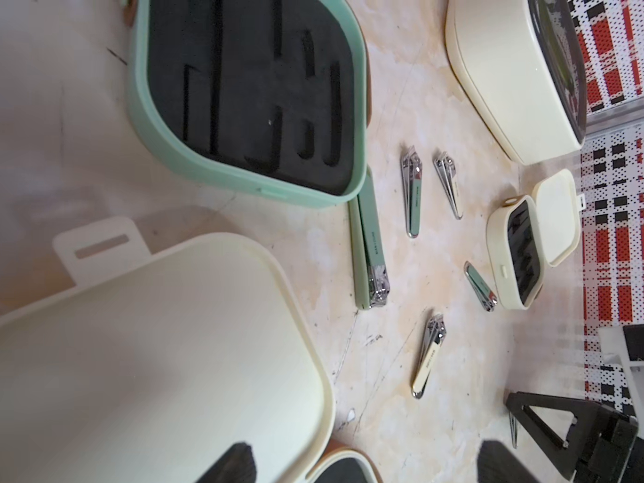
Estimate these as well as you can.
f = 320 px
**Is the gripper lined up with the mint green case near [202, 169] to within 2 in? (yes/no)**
No.

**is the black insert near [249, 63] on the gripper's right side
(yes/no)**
No.

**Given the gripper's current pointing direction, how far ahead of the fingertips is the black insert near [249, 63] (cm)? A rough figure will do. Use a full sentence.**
Ignoring sideways offset, the black insert near [249, 63] is ahead of the fingertips along the tool axis by 10 cm.

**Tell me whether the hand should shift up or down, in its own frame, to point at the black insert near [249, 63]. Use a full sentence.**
In the tool frame, the vertical direction toward the black insert near [249, 63] is up.

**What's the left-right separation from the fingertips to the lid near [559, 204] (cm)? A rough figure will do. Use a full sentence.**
I need to move sideways to line up with the lid near [559, 204], and the move is 27 cm to the right.

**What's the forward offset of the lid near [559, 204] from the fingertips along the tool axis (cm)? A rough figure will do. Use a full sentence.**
The lid near [559, 204] lies ahead of the gripper tips, along the gripper axis, by 36 cm.

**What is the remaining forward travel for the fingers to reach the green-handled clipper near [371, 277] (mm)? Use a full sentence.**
For the fingertips to be even with the green-handled clipper near [371, 277], the arm must advance 107 mm.

